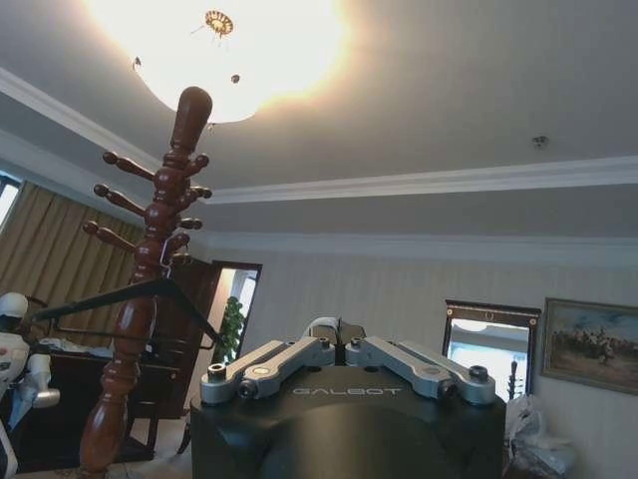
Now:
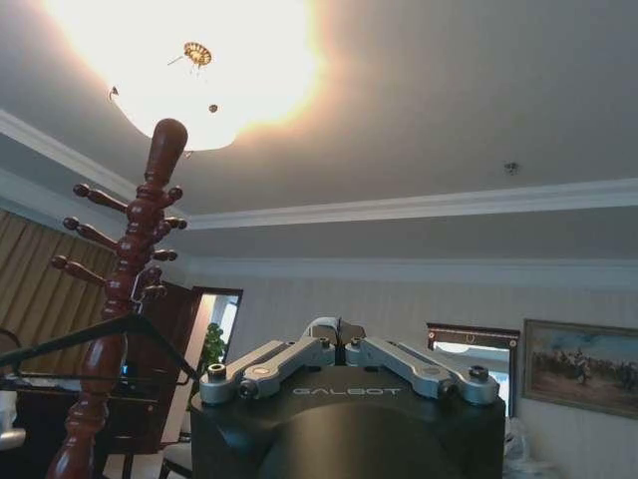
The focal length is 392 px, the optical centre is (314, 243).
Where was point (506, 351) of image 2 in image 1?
[526, 330]
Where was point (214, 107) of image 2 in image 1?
[236, 77]
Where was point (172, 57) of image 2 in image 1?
[194, 27]
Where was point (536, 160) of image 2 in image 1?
[567, 133]
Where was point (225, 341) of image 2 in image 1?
[244, 315]
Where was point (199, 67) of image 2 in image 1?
[221, 36]
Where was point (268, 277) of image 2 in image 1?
[287, 253]
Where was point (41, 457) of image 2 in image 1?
[74, 417]
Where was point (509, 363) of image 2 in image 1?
[529, 342]
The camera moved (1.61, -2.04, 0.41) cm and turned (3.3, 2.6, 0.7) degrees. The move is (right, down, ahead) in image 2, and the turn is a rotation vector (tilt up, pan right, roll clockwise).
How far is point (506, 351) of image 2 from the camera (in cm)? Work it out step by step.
Same point in image 1: (526, 330)
Lens distortion: small
Without the rotation = (526, 330) rotated by (-3.3, -2.6, -0.7) degrees = (508, 349)
Shift in x = 508 - 506 = 2 px, too small to triangulate
Estimated depth ≈ 305.0 cm
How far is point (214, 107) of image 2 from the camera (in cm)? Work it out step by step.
Same point in image 1: (236, 77)
Lens distortion: small
Without the rotation = (236, 77) rotated by (-3.3, -2.6, -0.7) degrees = (217, 103)
Shift in y = 103 - 107 = -4 px, too small to triangulate
Estimated depth ≈ 164.8 cm
